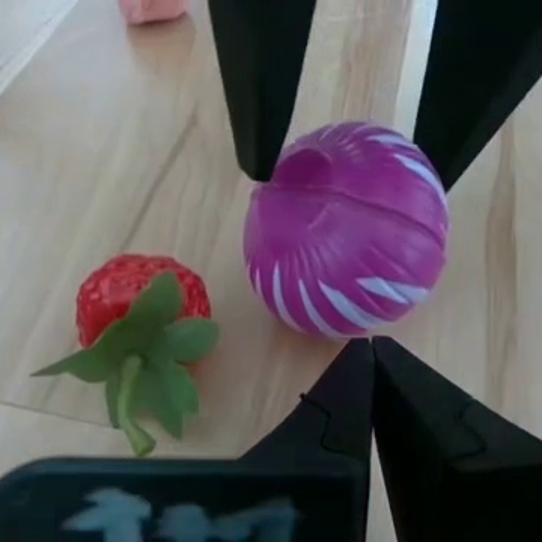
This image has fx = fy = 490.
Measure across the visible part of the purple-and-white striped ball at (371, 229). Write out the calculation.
Physical span ≈ 4.7 cm
Endpoints: (246, 229), (447, 229)
Apparent span = 447 − 246 = 201 px
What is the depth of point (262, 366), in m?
0.13
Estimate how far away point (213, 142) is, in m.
0.17
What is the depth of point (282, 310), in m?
0.12
